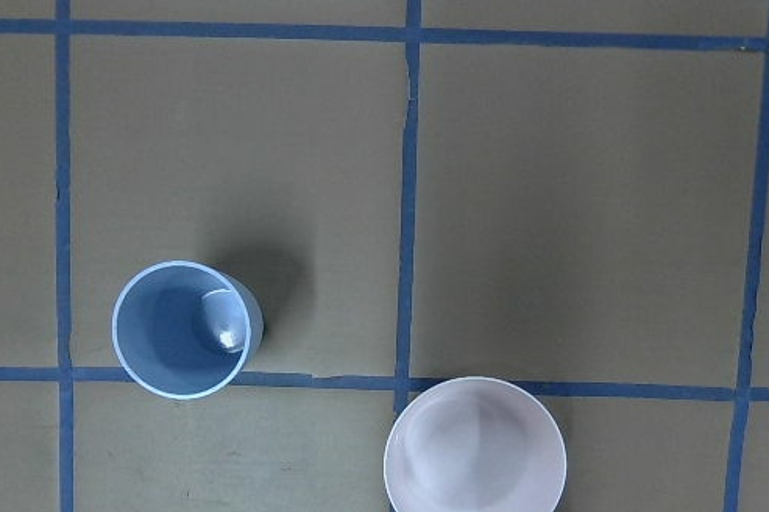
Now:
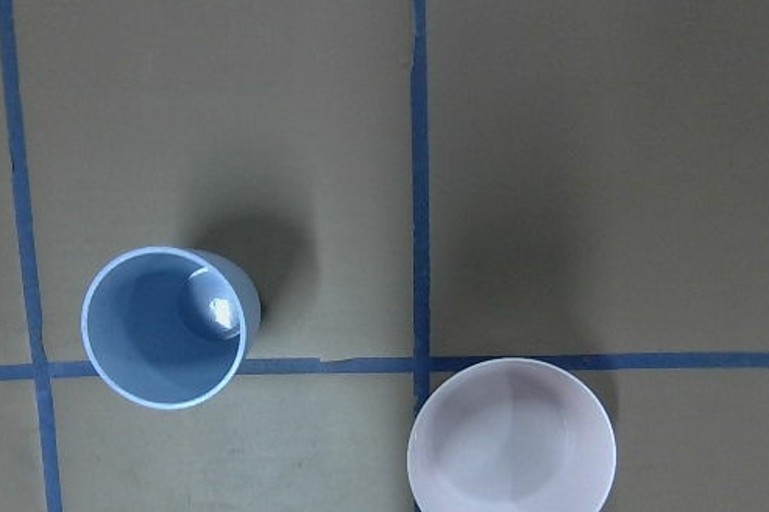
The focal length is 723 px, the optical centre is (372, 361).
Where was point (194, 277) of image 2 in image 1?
[207, 296]
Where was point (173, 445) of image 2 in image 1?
[178, 445]
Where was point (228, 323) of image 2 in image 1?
[232, 341]
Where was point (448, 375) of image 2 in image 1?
[422, 391]
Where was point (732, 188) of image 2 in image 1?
[673, 242]
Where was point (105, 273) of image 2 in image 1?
[134, 282]
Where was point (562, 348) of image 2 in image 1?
[525, 375]
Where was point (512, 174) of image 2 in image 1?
[485, 222]
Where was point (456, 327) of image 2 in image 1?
[432, 351]
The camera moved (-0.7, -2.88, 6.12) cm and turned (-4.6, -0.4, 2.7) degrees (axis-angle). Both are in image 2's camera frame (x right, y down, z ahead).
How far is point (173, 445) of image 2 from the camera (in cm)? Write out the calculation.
Same point in image 1: (178, 445)
Lens distortion: small
With the camera's turn undone = (178, 445) rotated by (4.6, 0.4, -2.7) degrees = (187, 395)
Shift in y = 395 - 445 = -50 px
Pixels from centre = 395 - 361 = 34 px
Depth = (focal length * move down - pixels from centre * move ahead) / shift = (723 * (-2.88) - 34 * 6.12) / (-50) = (-2082.24 - 208.08) / (-50) = -2290.32 / (-50) = 45.8 cm
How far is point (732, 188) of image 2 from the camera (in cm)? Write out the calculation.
Same point in image 1: (673, 242)
Lens distortion: small
With the camera's turn undone = (673, 242) rotated by (4.6, 0.4, -2.7) degrees = (677, 166)
Shift in x = 677 - 732 = -55 px
Pixels from centre = 677 - 372 = 305 px
Depth = (focal length * move right - pixels from centre * move ahead) / shift = (723 * (-0.7) - 305 * 6.12) / (-55) = (-506.1 - 1866.6) / (-55) = -2372.7 / (-55) = 43.1 cm
